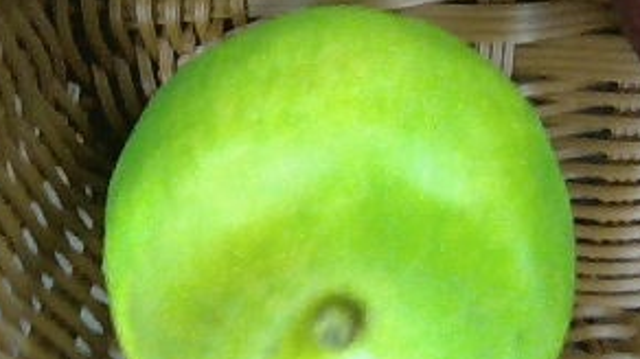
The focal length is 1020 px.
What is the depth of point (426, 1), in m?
0.212
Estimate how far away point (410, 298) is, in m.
0.151
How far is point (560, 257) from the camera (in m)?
0.159
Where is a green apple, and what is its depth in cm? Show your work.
Pixel: (338, 235)
Opposite edges: (111, 308), (559, 177)
Span in the image = sqrt((559 - 111)^2 + (308 - 177)^2) = 467 px
Real span: about 7.4 cm
Distance = focal length * real span / span in the image = 1020 * 7.4 / 467 = 16.2 cm
